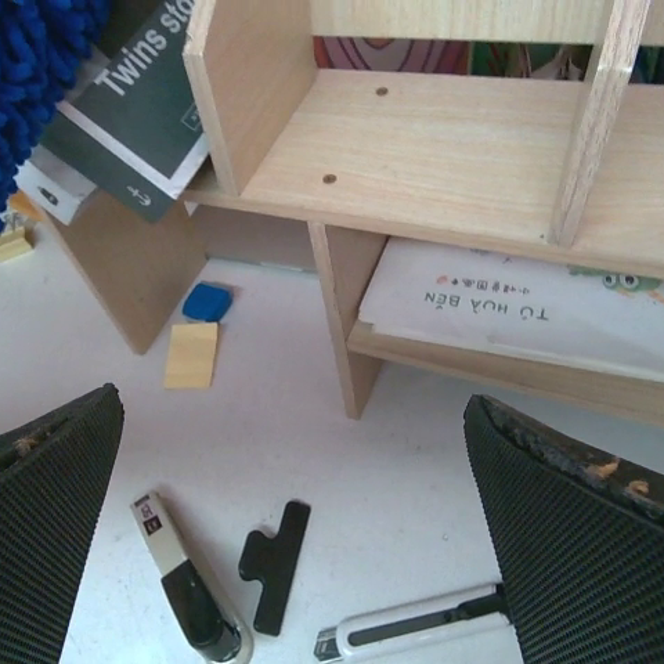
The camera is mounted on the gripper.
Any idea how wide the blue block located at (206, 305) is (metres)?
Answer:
0.046 m
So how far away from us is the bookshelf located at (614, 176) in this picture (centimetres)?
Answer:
28.4 cm
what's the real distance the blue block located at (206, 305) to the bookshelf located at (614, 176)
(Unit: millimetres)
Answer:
416 mm
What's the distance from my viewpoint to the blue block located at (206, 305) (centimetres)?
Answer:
60.0 cm
